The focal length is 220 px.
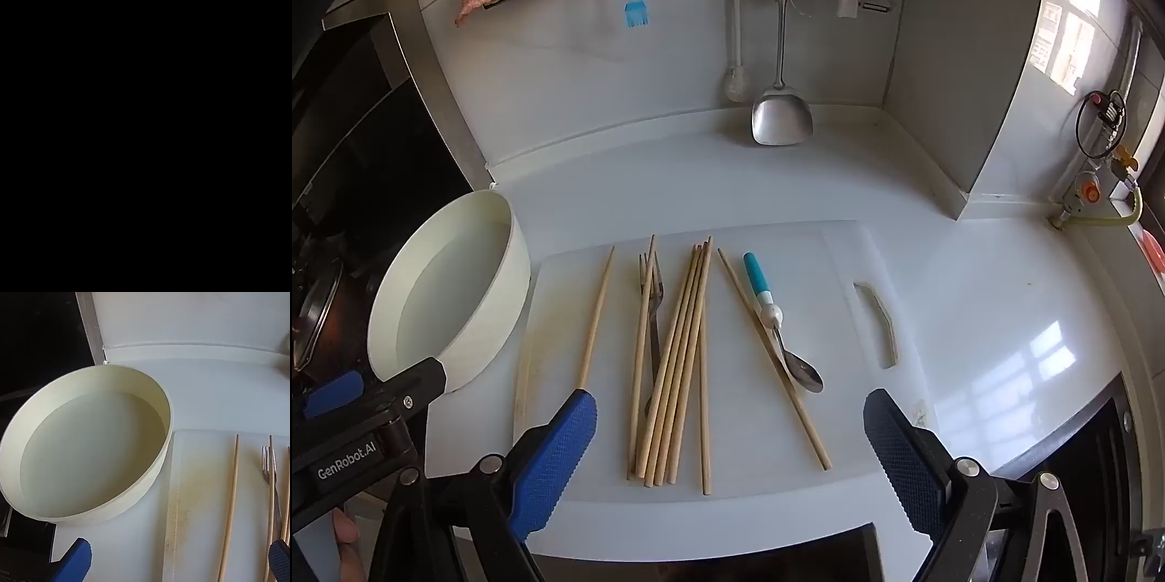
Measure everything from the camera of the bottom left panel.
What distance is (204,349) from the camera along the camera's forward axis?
1.627ft

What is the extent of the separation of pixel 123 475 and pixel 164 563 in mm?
135

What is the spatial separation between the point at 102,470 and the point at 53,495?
84 millimetres

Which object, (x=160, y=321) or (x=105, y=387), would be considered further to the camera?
(x=160, y=321)

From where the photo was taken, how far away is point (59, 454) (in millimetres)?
353

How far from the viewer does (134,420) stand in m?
0.375

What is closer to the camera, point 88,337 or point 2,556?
point 2,556

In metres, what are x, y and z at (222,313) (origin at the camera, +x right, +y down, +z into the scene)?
(0.159, -0.289, 0.424)

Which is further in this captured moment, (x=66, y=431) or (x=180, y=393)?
(x=180, y=393)

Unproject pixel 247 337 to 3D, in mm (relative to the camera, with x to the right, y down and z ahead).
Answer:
(232, -252, 458)

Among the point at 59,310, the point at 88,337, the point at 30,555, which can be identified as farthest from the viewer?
the point at 88,337

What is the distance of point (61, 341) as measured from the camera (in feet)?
1.413

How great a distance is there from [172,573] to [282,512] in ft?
0.567

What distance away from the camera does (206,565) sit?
0.749 ft

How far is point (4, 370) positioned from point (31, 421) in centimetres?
23.8

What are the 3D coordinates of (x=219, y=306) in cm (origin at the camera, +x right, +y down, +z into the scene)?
(14.7, -29.9, 41.4)

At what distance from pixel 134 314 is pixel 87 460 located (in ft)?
1.128

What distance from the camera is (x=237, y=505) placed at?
0.270 metres

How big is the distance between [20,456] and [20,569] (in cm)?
19.5

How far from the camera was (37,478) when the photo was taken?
33.1 centimetres

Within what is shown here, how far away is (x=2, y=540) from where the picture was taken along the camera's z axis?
298 millimetres

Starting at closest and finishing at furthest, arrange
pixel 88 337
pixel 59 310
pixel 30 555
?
pixel 30 555 < pixel 59 310 < pixel 88 337

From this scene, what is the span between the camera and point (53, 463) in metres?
0.344
